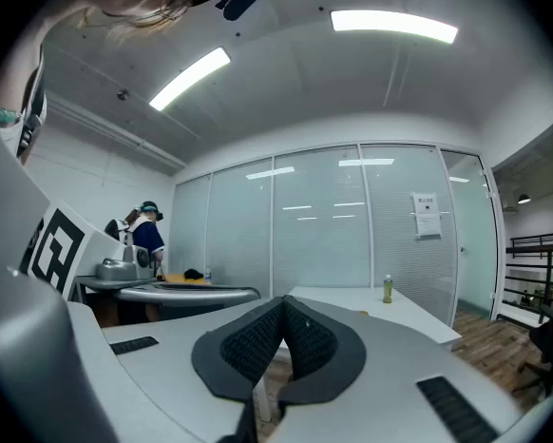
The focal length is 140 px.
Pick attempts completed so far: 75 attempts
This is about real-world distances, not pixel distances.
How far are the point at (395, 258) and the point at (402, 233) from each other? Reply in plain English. The estimated distance from the point at (402, 233) to the point at (395, 258) is 0.27 m.
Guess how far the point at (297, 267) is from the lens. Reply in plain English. Measured from the camera, the point at (297, 267) is 1.51 m away.
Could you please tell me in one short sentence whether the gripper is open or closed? The gripper appears to be closed, with its finger tips together.
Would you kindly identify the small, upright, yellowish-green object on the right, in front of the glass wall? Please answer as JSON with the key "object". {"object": "bottle"}
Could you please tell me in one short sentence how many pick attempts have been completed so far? So far, 75 pick attempts have been completed.
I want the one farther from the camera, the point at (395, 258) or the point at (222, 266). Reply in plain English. In this photo, of the point at (395, 258) and the point at (222, 266), the more distant one is the point at (222, 266).
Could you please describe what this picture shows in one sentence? A fisheye view from a gripper shows a room with frosted glass partitions, a white table with a bottle on it, and a person wearing a headset standing at another workstation on the left.
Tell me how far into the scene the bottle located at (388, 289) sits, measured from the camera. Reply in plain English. Along the camera's viewing axis, the bottle located at (388, 289) is 0.80 m out.
